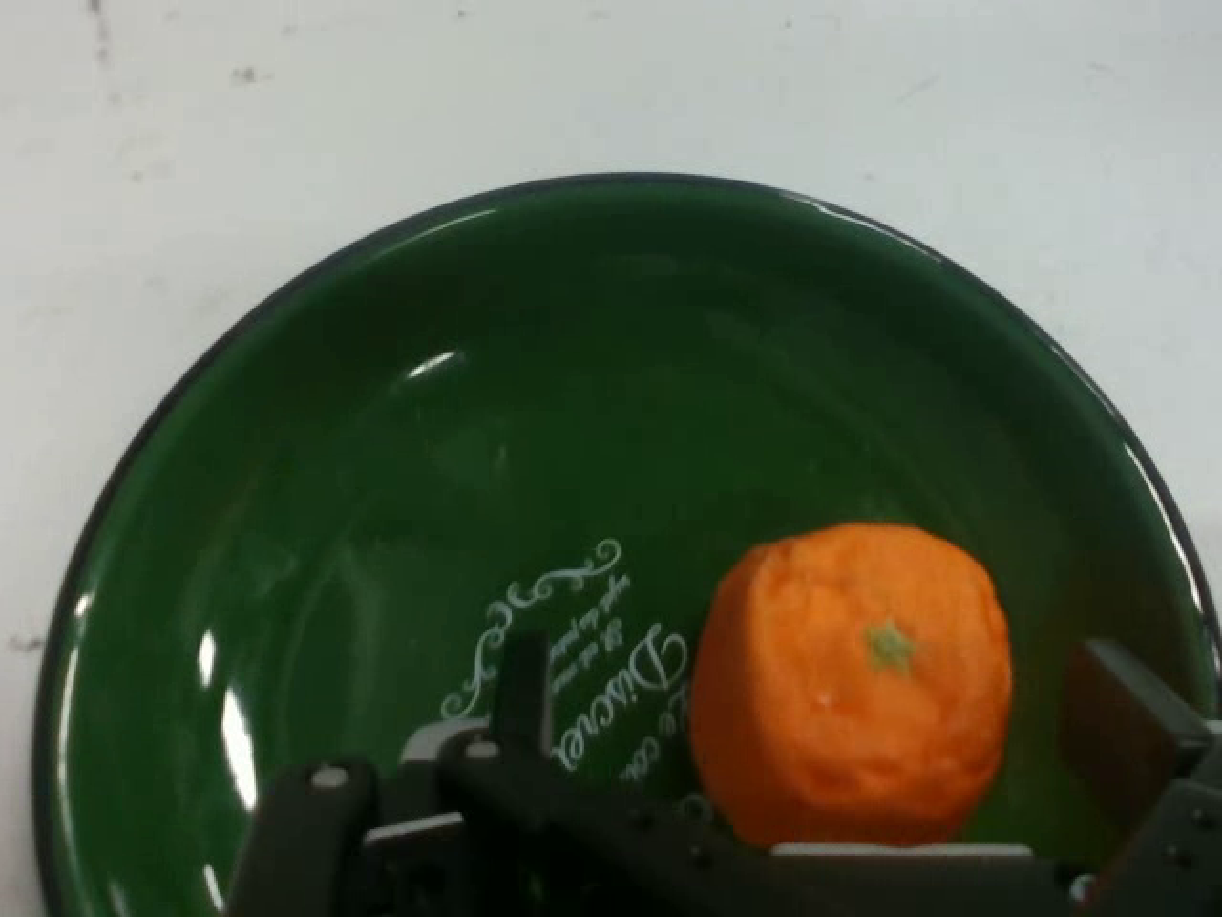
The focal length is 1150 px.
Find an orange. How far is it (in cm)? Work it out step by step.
Pixel: (852, 681)
Edges: (691, 687), (1012, 683)
Size in pixels = sqrt((1012 - 691)**2 + (687 - 683)**2) = 321 px
Actual size ~ 5.8 cm
Distance = focal length * actual size / size in pixels = 1150 * 5.8 / 321 = 20.8 cm
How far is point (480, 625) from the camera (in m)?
0.25
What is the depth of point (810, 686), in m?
0.20
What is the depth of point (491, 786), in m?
0.12
